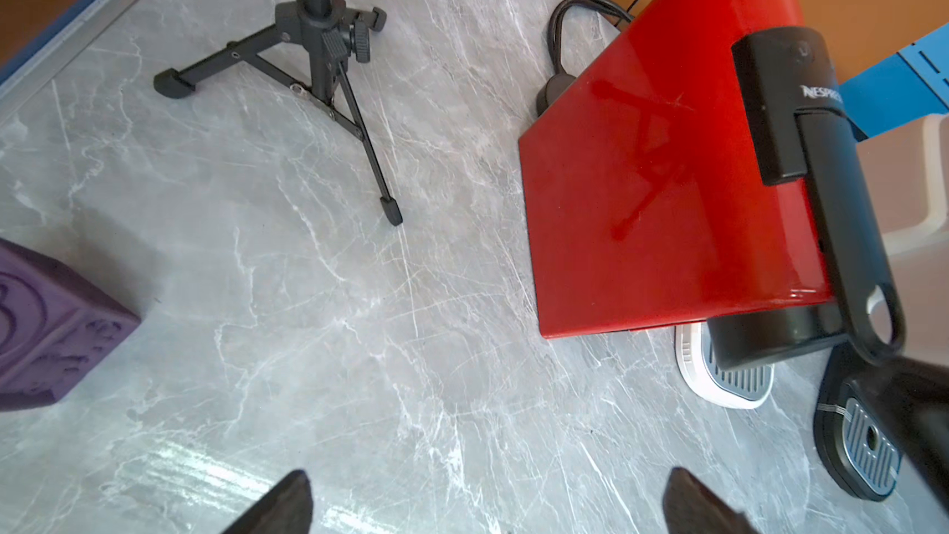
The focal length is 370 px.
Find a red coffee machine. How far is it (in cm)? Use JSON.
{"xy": [699, 206], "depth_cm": 19.4}
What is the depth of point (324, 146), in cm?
28.5
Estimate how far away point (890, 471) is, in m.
0.427
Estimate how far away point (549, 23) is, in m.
0.402
